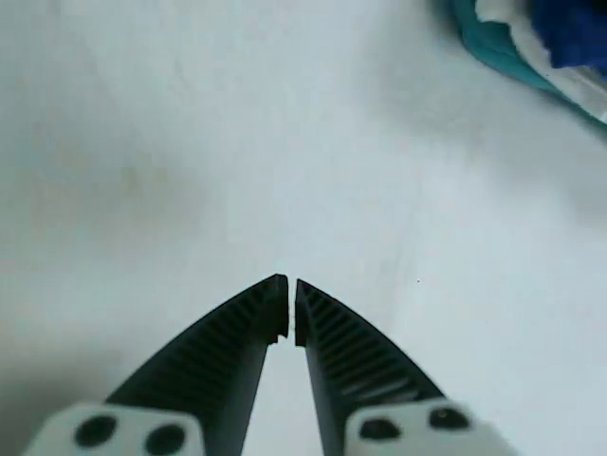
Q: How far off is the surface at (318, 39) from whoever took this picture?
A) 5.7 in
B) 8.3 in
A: B) 8.3 in
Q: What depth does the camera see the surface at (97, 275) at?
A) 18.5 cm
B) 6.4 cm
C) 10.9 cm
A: A) 18.5 cm
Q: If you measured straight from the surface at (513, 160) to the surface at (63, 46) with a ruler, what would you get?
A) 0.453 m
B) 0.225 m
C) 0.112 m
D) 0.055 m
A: B) 0.225 m
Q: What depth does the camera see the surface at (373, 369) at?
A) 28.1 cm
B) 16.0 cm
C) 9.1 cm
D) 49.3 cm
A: C) 9.1 cm
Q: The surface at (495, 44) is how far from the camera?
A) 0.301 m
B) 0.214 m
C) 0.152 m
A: B) 0.214 m
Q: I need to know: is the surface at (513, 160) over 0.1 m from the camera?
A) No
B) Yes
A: B) Yes
